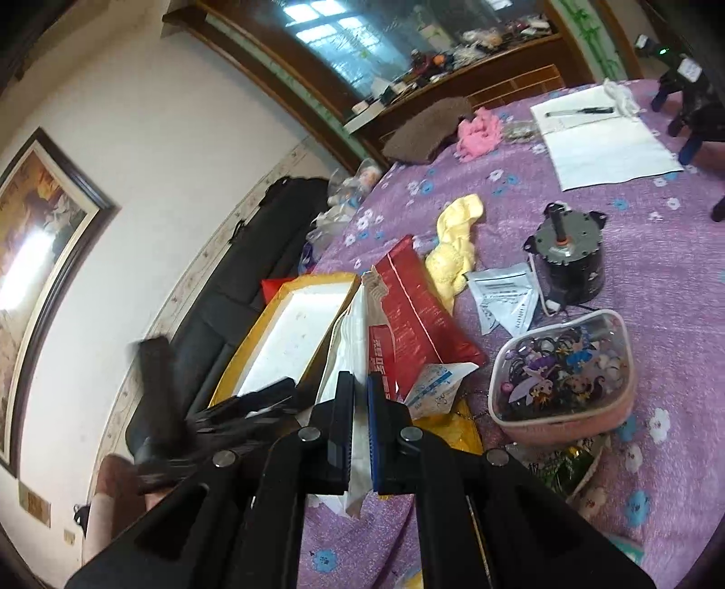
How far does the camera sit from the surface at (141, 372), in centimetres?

14.0 cm

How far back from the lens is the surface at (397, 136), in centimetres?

55.1 cm

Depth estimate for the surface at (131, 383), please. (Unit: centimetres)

105.3 cm

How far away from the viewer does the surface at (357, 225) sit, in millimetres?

544 mm

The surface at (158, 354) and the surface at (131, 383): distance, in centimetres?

144.0 cm

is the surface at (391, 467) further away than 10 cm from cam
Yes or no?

no

